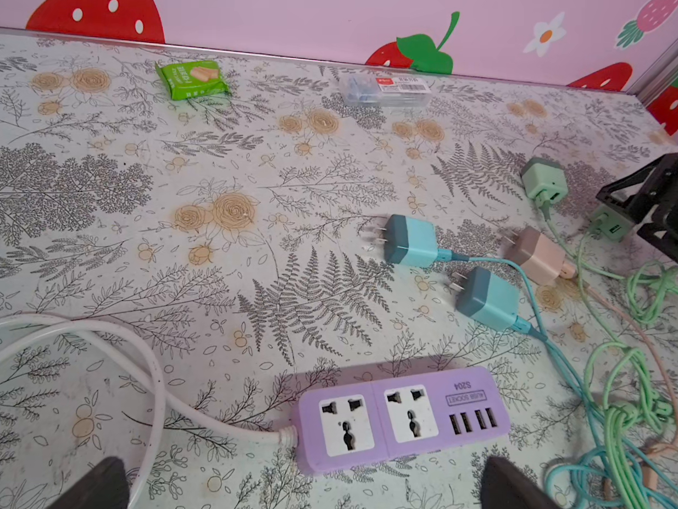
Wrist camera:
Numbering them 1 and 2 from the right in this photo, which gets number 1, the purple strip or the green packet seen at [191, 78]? the purple strip
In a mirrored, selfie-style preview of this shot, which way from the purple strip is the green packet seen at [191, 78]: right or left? right
